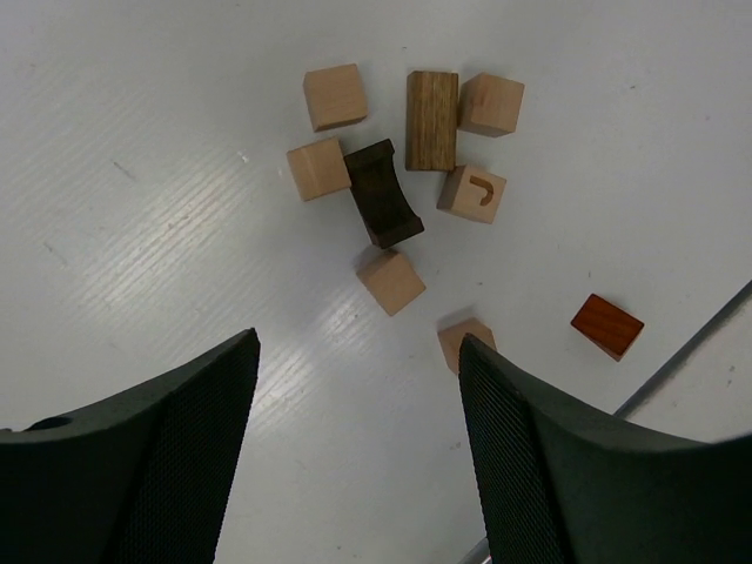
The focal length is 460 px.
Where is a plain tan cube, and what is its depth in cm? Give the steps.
Pixel: (491, 99)
Edges: (461, 99), (518, 111)
Size in the image = sqrt((518 - 461)^2 + (111 - 99)^2) = 58 px
Actual size: about 3.6 cm
Depth = focal length * actual size / size in the image = 460 * 3.6 / 58 = 28.6 cm
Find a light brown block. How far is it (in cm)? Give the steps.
Pixel: (335, 94)
Edges: (329, 68), (342, 126)
Size in the image = sqrt((342 - 329)^2 + (126 - 68)^2) = 59 px
Actual size: about 3.2 cm
Depth = focal length * actual size / size in the image = 460 * 3.2 / 59 = 24.9 cm
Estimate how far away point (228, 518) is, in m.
0.328
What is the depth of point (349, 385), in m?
0.326
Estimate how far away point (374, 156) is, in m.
0.271
